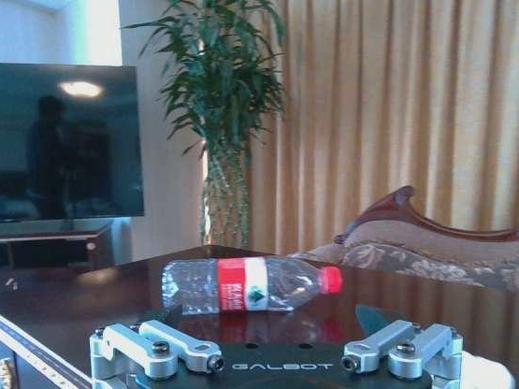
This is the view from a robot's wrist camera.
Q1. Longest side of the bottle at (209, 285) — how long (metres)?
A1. Around 0.208 m.

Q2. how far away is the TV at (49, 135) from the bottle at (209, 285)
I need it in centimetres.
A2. Around 222.2 cm.

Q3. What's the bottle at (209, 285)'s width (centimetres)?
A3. Around 6.0 cm.

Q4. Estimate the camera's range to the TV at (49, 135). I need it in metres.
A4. Around 2.190 m.

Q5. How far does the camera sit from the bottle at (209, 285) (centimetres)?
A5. Around 41.0 cm.

